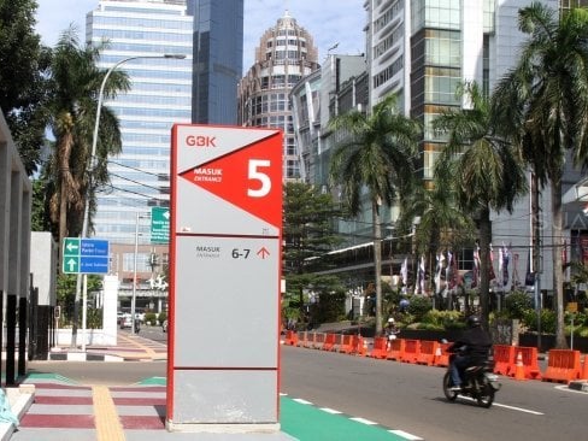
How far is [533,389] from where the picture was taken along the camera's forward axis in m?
21.0

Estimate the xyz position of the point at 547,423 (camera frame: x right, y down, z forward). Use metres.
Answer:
(4.07, 3.26, 14.09)

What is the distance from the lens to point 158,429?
437 inches

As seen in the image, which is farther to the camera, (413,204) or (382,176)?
(413,204)

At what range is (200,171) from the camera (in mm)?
11051

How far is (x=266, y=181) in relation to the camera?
11218 mm

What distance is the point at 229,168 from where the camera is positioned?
1115 cm

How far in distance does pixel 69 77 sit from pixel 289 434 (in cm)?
3242

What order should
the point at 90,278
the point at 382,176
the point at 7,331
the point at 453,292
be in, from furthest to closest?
the point at 90,278 > the point at 453,292 > the point at 382,176 > the point at 7,331

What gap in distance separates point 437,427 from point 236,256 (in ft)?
15.1

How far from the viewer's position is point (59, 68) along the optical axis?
134 ft

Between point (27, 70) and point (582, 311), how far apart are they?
29.2 meters

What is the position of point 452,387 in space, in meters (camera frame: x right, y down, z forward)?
(3.06, 3.22, 16.97)

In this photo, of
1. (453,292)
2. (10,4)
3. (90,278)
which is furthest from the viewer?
(90,278)

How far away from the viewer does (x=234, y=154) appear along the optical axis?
11.2 metres

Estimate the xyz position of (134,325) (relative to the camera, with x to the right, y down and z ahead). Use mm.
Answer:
(-12992, 8582, 71901)

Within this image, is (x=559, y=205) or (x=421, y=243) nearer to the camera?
(x=559, y=205)

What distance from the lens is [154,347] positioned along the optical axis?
141ft

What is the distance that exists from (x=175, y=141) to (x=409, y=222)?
55.1 metres

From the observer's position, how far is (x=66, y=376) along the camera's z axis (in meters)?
22.4

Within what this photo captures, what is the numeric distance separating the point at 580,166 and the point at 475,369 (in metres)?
19.9

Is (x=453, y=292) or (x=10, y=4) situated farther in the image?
(x=453, y=292)

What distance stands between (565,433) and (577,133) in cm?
2167
